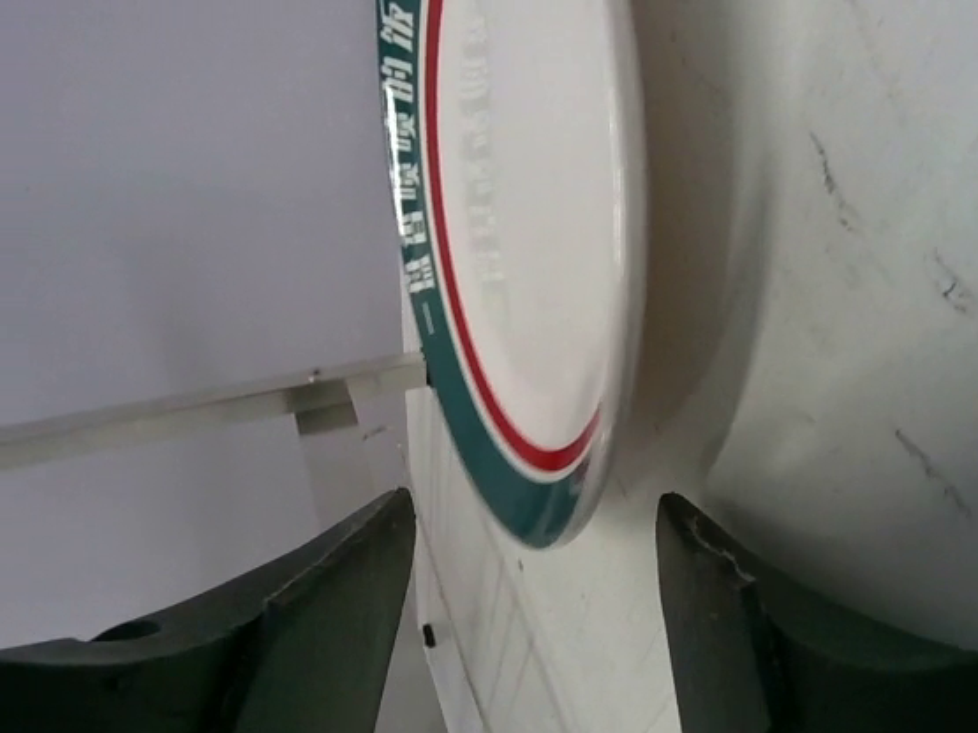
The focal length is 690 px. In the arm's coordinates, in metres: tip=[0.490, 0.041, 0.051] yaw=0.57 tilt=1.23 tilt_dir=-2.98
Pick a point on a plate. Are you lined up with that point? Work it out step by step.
Plate: pixel (511, 96)
Going straight down, the gripper lands at: (675, 480)
Gap right in the picture ~ -0.090 m
Gap up in the picture ~ 0.077 m
Picture right, in the arm's axes = (cos(yaw), sin(yaw)) = (cos(0.57), sin(0.57)) = (0.842, 0.540)
Picture up, in the arm's axes = (-sin(yaw), cos(yaw)) = (-0.540, 0.842)
Move = gap right * picture right + gap up * picture up = -0.090 * (0.842, 0.540) + 0.077 * (-0.540, 0.842) = (-0.117, 0.016) m
Target = tip + move = (0.490, 0.041) + (-0.117, 0.016) = (0.373, 0.057) m
Distance to move = sqrt((-0.117)**2 + 0.016**2) = 0.118 m
Lined up (within 0.02 m)? 0.118 >= 0.02, so no
